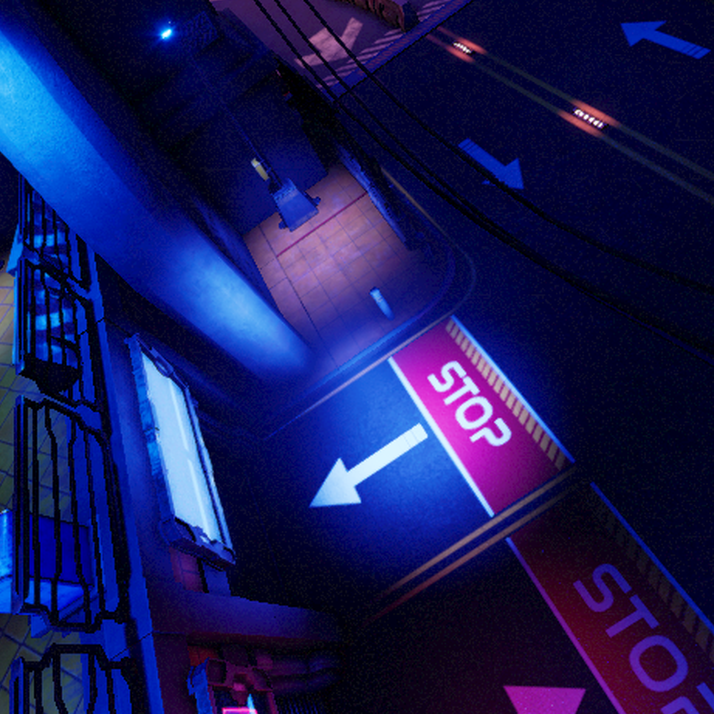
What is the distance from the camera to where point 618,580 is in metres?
7.59

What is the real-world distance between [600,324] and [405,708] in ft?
25.9

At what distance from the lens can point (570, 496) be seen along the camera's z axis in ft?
27.9

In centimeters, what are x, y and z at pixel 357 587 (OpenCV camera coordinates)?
(3, 439, 930)

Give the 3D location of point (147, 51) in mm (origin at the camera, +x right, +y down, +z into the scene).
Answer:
(-5008, -7352, 12470)

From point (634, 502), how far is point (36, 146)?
1102 cm

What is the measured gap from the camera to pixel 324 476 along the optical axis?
10800 millimetres

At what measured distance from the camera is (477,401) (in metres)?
10.1

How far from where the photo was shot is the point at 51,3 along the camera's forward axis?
11264mm

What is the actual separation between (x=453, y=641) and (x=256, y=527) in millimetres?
4571

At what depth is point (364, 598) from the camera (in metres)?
9.13

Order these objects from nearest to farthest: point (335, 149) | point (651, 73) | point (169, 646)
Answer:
point (169, 646), point (651, 73), point (335, 149)

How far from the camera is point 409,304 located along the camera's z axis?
471 inches

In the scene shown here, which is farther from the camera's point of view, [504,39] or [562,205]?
[504,39]

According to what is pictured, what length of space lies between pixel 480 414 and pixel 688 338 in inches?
342

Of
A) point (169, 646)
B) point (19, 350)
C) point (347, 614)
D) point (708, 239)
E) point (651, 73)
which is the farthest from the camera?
point (651, 73)

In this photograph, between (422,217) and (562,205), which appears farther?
(422,217)

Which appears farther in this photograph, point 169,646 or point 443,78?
point 443,78

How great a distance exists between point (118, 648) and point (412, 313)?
863 cm

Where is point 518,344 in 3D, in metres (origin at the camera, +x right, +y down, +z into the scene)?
(3.46, -0.25, 10.41)

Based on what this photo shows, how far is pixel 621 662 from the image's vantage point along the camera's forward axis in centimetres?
707

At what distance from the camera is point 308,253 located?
47.5 ft

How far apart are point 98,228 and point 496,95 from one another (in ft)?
39.5
